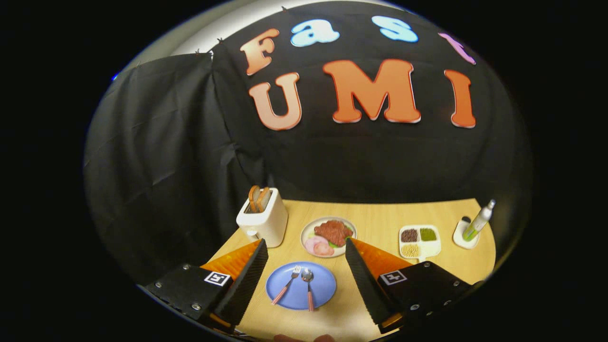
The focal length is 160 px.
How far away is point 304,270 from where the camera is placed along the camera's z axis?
1.224ft

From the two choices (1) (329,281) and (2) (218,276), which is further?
(1) (329,281)

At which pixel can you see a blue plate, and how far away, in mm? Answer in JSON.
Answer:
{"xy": [323, 287], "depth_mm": 312}

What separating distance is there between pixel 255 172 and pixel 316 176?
1.339 ft

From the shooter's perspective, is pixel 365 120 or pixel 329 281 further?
pixel 365 120

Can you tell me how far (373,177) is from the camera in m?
0.682

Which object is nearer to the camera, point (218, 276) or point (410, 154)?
point (218, 276)

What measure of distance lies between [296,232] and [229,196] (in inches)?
22.13

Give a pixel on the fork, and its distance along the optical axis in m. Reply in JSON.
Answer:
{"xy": [287, 284], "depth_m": 0.333}

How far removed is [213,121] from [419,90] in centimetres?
104.2

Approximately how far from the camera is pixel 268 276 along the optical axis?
34.3 cm

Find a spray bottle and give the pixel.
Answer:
(479, 221)

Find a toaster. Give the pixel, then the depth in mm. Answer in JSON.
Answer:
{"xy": [262, 219], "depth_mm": 422}

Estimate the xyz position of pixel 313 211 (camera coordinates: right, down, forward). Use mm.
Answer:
(22, 173, 679)

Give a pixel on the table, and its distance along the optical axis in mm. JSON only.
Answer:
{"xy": [370, 213], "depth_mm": 589}

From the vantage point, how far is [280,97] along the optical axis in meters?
0.626

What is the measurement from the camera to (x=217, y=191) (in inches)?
32.61

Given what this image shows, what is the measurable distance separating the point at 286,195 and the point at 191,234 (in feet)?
2.251

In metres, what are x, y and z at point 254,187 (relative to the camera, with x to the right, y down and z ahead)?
(-0.192, 0.043, 0.529)

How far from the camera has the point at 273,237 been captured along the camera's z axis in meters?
0.461

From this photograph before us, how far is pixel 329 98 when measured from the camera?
54.4cm

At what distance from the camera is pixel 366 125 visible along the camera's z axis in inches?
21.72
